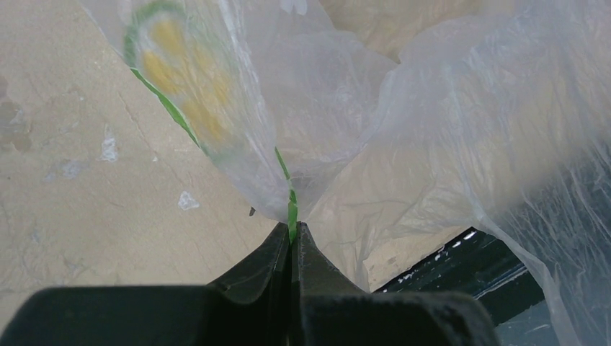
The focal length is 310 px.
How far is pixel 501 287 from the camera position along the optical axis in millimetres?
291

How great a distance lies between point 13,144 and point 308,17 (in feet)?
0.775

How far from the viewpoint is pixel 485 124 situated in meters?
0.257

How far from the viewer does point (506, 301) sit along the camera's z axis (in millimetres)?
297

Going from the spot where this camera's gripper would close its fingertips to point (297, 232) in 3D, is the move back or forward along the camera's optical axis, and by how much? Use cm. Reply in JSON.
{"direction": "back", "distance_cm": 2.5}

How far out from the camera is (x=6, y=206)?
245mm

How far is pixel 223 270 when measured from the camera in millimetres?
277

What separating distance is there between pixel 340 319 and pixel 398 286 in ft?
0.936

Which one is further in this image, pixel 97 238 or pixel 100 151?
pixel 97 238

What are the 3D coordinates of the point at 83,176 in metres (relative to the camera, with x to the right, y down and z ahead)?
(-0.177, 0.001, 0.240)

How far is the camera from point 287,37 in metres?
0.219

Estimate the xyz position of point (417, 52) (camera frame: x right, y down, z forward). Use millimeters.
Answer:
(80, -92, 229)

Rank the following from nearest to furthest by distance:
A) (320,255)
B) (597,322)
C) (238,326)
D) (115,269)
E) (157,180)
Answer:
(238,326), (320,255), (157,180), (115,269), (597,322)

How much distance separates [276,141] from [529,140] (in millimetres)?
216

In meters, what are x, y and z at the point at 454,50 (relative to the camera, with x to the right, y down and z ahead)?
(0.109, -0.095, 0.233)

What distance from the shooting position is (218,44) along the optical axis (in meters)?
0.216

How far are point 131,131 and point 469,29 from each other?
0.263m

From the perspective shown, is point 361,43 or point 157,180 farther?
point 157,180

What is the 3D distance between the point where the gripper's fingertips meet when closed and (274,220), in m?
0.118

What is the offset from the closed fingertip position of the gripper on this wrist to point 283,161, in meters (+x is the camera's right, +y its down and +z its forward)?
(-0.013, -0.036, 0.093)

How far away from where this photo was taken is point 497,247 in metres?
0.281

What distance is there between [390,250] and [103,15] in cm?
28.4

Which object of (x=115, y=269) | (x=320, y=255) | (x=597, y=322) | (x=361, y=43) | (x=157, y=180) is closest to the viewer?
(x=320, y=255)

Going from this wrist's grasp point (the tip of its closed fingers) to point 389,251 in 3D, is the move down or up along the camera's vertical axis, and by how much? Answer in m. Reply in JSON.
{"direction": "down", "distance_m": 0.044}

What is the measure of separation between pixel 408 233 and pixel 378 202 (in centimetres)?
4.2

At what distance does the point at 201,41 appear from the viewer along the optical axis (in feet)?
0.702
